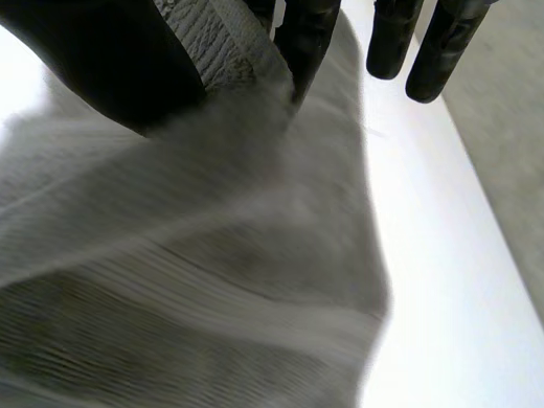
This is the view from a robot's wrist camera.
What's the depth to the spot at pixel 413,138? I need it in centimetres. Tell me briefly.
Measured from the camera, the spot at pixel 413,138 is 59.6 centimetres away.

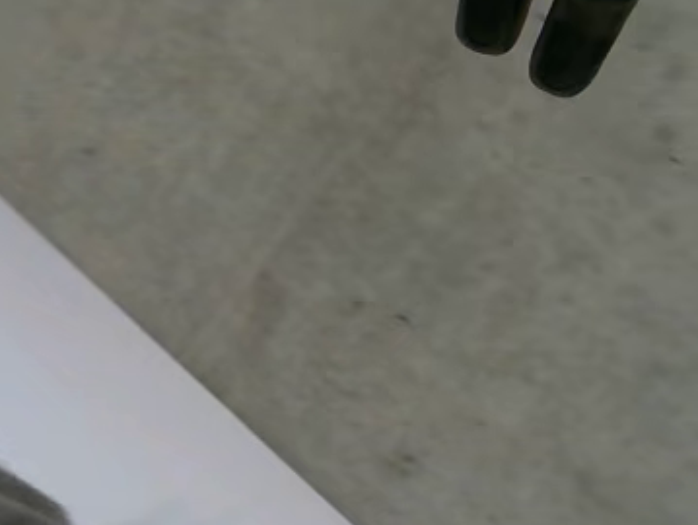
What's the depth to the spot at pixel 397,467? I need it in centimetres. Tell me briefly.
Measured from the camera, the spot at pixel 397,467 is 65.6 centimetres away.

